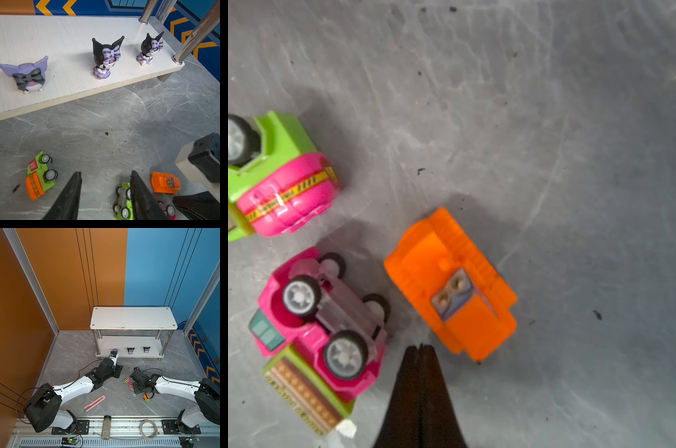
Query: Up-down offset from the TCP line to the green-and-pink car located at (240, 182), per the wrist camera?
[a] down 5.7 cm
[b] up 5.7 cm
Result: [b] up 5.7 cm
Query: I'm trying to aim at the pink car located at (323, 318) — tell me the sideways and up/down shift.
[a] right 2.8 cm and down 2.2 cm
[b] left 2.8 cm and down 2.2 cm
[c] right 2.8 cm and up 2.2 cm
[d] left 2.8 cm and up 2.2 cm
Result: [d] left 2.8 cm and up 2.2 cm
Query: Along the hand's own axes, what displacement gets it to the orange car located at (453, 284)?
[a] right 1.1 cm, down 3.3 cm and back 0.1 cm
[b] right 1.1 cm, up 3.3 cm and back 0.1 cm
Result: [b] right 1.1 cm, up 3.3 cm and back 0.1 cm
Query: Is the target, the green-and-pink car located at (240, 182), left or right of where the fingers are?
[a] right
[b] left
Result: [b] left
Query: Depth reading at the green-and-pink car located at (240, 182)?
[a] 8.2 cm
[b] 5.0 cm
[c] 21.9 cm
[d] 13.4 cm
Result: [a] 8.2 cm
